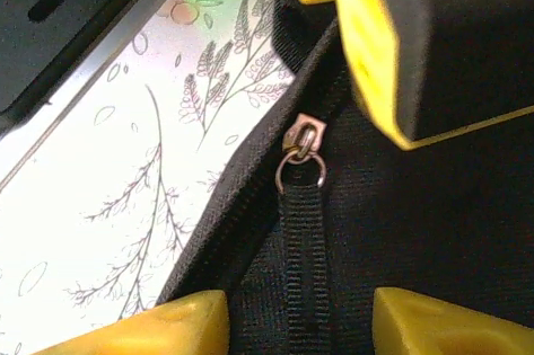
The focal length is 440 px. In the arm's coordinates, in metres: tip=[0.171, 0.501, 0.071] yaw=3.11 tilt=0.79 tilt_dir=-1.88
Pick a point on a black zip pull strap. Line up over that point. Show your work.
Black zip pull strap: at (300, 198)
Spot straight below the gripper: (297, 309)
Error right in the image ≈ 0.000 m
Error up in the image ≈ 0.024 m
Image right, in the arm's axes = (cos(yaw), sin(yaw)) = (cos(3.11), sin(3.11)) = (-1.000, 0.032)
Image up, in the arm's axes = (-sin(yaw), cos(yaw)) = (-0.032, -1.000)
Move = error right · image right + error up · image up = 0.000 · (-1.000, 0.032) + 0.024 · (-0.032, -1.000) = (-0.001, -0.024) m
New position = tip + move = (0.171, 0.501) + (-0.001, -0.024) = (0.170, 0.477) m
Distance to move = √((-0.001)² + (-0.024)²) = 0.024 m
Lined up before moving (within 0.02 m)? 0.024 ≥ 0.02, so no
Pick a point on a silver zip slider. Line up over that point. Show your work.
Silver zip slider: at (304, 138)
Spot straight below the gripper: (297, 309)
Error right in the image ≈ 0.002 m
Error up in the image ≈ 0.039 m
Image right, in the arm's axes = (cos(yaw), sin(yaw)) = (cos(3.11), sin(3.11)) = (-1.000, 0.032)
Image up, in the arm's axes = (-sin(yaw), cos(yaw)) = (-0.032, -1.000)
Move = error right · image right + error up · image up = 0.002 · (-1.000, 0.032) + 0.039 · (-0.032, -1.000) = (-0.003, -0.039) m
New position = tip + move = (0.171, 0.501) + (-0.003, -0.039) = (0.168, 0.462) m
Distance to move = √((-0.003)² + (-0.039)²) = 0.039 m
Lined up before moving (within 0.02 m)? 0.039 ≥ 0.02, so no
